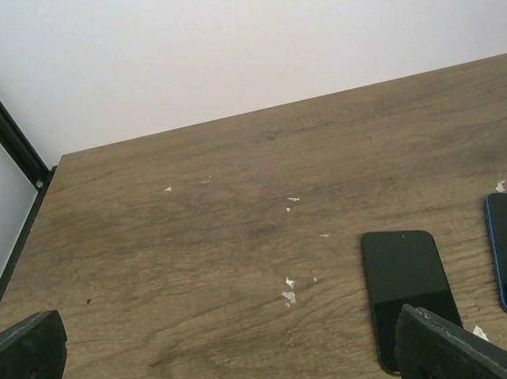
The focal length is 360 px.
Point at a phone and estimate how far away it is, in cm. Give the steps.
Pixel: (402, 265)
Endpoints: (370, 304), (450, 291)
Span in the image = √((450 − 370)² + (304 − 291)²) = 81 px
Real span ≈ 7.3 cm
Distance from the camera = focal length × real span / span in the image = 360 × 7.3 / 81 = 32.4 cm
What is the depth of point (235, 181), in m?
0.507
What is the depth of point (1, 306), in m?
0.429
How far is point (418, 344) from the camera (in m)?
0.084
